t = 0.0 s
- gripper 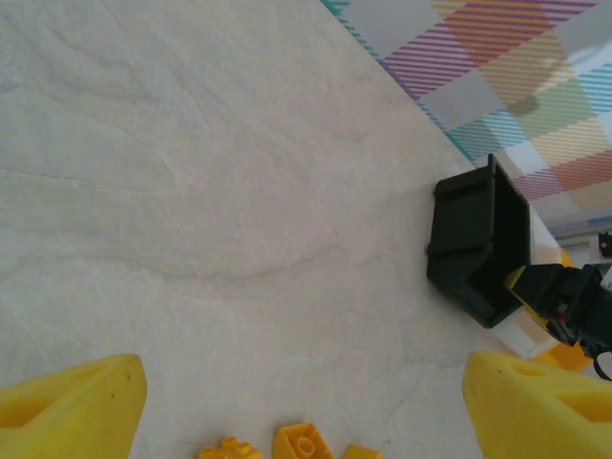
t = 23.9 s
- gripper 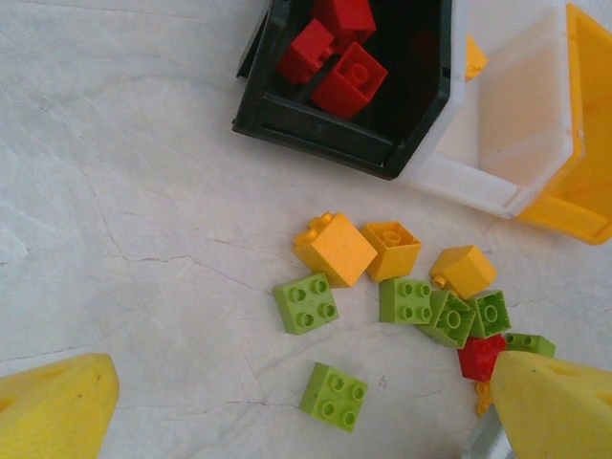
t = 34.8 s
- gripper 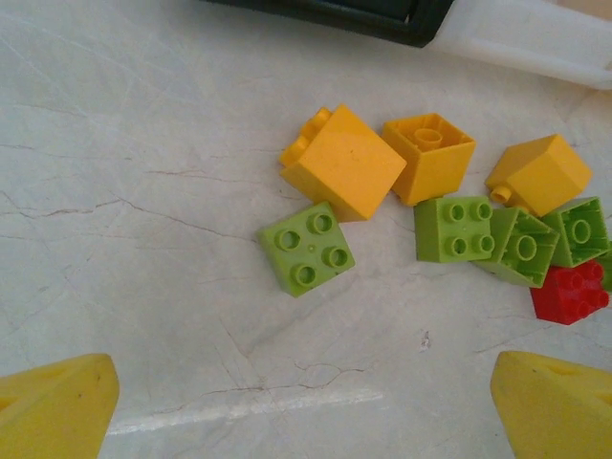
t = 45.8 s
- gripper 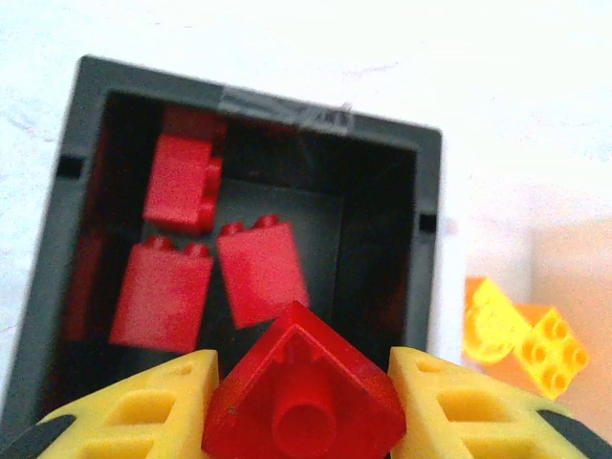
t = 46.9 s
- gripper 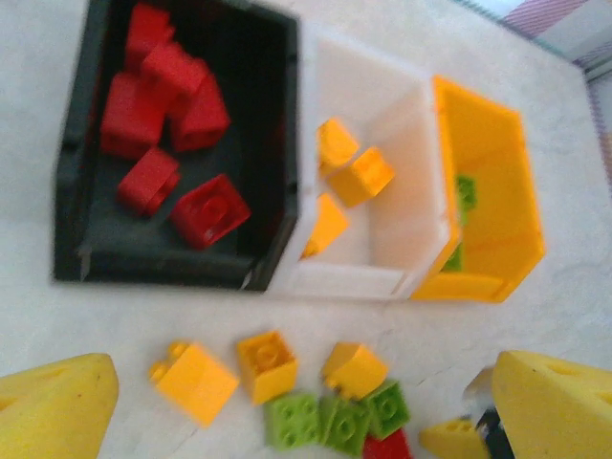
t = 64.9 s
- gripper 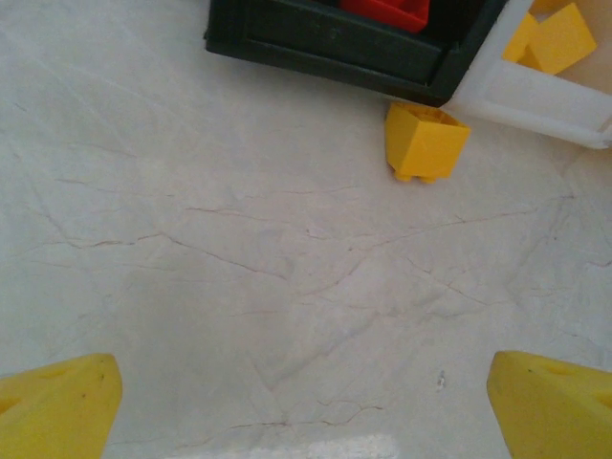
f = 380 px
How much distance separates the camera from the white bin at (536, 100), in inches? 7.7
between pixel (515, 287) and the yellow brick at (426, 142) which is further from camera pixel (515, 287)
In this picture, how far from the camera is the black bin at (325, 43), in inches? 6.4
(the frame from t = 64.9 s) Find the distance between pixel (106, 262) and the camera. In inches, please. 6.2
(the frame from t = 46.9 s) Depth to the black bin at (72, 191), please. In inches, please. 6.6
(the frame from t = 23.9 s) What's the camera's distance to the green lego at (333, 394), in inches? 9.1
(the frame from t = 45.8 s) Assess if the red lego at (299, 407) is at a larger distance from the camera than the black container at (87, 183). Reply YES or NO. NO
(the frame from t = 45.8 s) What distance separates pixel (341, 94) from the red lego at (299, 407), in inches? 7.2
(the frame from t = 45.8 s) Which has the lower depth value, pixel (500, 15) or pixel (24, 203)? pixel (24, 203)
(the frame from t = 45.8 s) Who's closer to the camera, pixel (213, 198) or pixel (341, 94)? pixel (213, 198)
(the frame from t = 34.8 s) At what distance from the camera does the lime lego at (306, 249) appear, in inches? 6.3
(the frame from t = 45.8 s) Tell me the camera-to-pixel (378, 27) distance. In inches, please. 8.8
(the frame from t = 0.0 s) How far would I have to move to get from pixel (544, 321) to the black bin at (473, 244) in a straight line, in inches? 4.8
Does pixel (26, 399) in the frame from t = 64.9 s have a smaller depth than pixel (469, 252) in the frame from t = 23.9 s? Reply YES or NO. YES
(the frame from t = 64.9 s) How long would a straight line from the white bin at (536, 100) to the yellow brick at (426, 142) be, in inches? 2.7
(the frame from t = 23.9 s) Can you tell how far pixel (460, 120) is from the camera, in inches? 13.6
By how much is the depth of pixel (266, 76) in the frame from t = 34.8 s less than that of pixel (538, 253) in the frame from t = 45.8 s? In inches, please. 1.8
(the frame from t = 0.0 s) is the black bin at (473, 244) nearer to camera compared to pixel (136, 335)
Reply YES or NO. NO
